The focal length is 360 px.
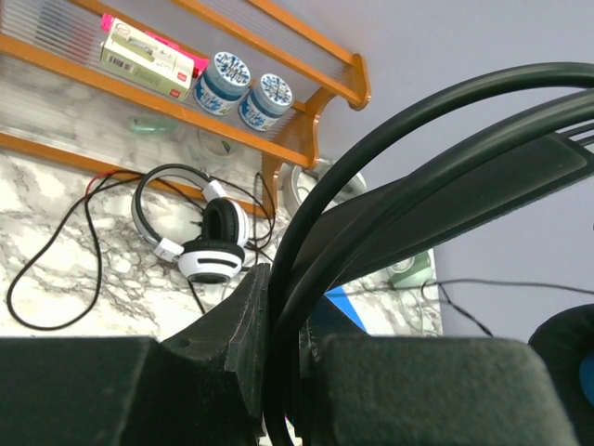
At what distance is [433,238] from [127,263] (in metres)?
0.544

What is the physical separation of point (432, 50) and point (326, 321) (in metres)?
0.645

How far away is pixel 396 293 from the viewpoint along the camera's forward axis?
0.922 meters

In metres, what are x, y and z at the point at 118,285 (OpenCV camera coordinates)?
(-0.269, 0.086, 0.534)

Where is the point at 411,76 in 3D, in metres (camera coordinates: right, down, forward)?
(0.201, -0.272, 0.652)

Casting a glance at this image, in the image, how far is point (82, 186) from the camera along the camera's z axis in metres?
0.554

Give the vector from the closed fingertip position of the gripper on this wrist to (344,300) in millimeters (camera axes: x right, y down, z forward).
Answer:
(103, 139, 636)

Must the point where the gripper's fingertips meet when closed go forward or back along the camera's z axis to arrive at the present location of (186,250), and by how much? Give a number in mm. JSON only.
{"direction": "forward", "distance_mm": 398}

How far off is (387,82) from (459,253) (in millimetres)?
621

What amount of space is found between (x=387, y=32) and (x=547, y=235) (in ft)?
2.142

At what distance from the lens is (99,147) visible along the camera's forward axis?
0.581 metres

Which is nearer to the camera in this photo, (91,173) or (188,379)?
(188,379)

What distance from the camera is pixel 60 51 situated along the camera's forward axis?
0.466 m

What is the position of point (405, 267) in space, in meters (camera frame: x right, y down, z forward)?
(0.248, 0.094, 0.860)

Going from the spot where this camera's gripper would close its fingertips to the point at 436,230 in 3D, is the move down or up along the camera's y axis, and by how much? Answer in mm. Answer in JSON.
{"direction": "up", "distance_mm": 18}

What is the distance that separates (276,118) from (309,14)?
169mm

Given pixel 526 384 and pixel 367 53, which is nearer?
pixel 526 384

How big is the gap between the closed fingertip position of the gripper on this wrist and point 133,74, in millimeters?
456

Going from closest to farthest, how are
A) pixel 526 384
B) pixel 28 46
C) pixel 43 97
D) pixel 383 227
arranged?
pixel 526 384, pixel 383 227, pixel 28 46, pixel 43 97

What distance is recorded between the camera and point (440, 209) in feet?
0.344

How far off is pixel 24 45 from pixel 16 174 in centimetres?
18.0

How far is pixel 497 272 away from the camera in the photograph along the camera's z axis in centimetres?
95.8

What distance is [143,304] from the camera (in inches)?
21.49

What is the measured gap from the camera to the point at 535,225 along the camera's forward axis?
92.1 centimetres

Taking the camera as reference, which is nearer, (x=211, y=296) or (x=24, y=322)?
(x=24, y=322)

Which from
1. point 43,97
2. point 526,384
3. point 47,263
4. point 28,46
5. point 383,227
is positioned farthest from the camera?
point 43,97

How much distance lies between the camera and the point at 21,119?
53.1 cm
